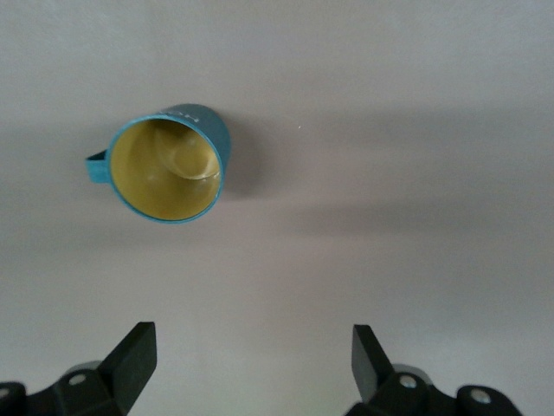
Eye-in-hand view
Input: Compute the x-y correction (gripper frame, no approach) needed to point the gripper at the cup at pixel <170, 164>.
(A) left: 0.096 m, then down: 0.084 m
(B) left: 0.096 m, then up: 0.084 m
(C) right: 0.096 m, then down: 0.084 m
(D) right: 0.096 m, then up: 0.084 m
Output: (B)
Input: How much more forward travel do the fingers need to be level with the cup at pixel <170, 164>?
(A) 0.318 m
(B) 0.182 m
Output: (B)
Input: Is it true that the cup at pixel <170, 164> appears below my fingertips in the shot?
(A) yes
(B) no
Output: (B)
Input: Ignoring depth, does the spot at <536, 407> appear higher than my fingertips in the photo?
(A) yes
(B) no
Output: (B)
